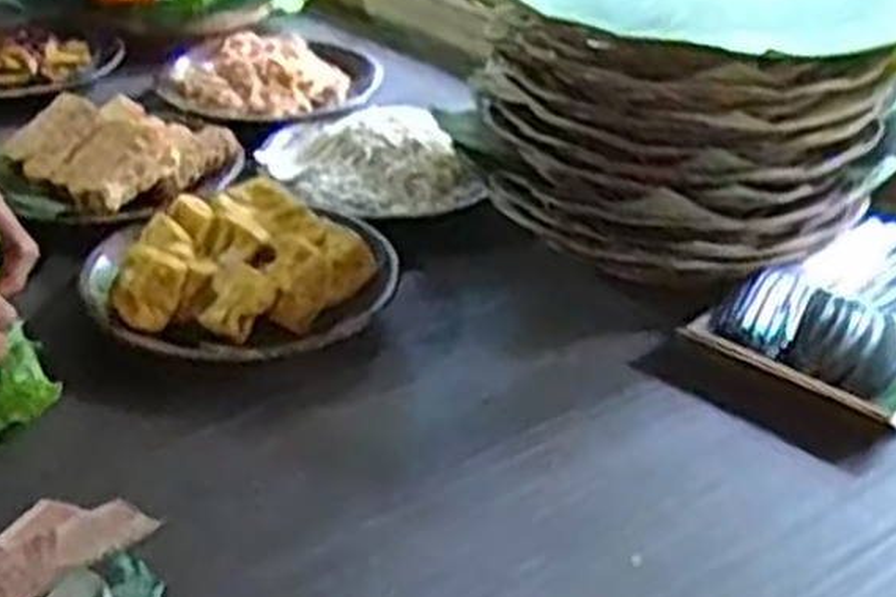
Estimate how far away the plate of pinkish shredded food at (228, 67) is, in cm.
104.5
